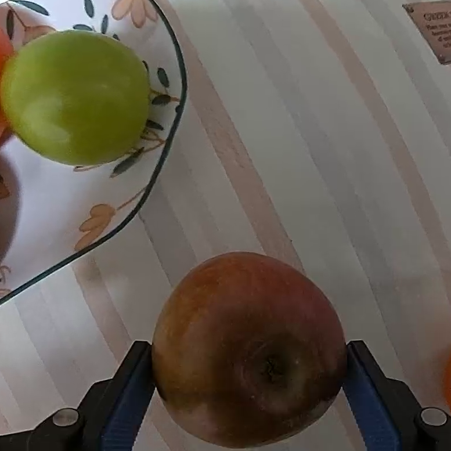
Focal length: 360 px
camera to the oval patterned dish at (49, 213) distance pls Approximately 14.2 centimetres.
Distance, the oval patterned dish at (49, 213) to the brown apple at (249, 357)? Approximately 11.4 centimetres.
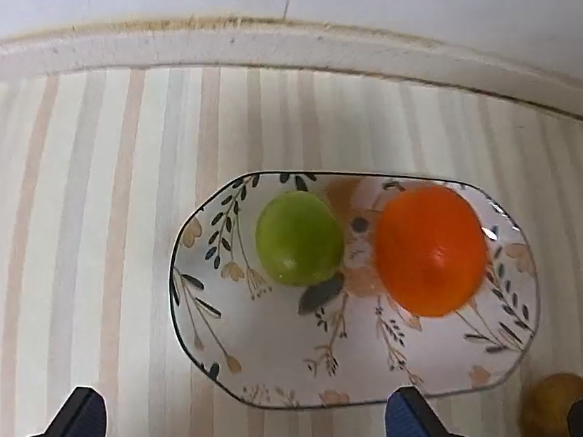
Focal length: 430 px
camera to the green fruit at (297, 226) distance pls Approximately 25.1 centimetres.
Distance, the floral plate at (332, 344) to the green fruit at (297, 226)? Approximately 8.8 centimetres.
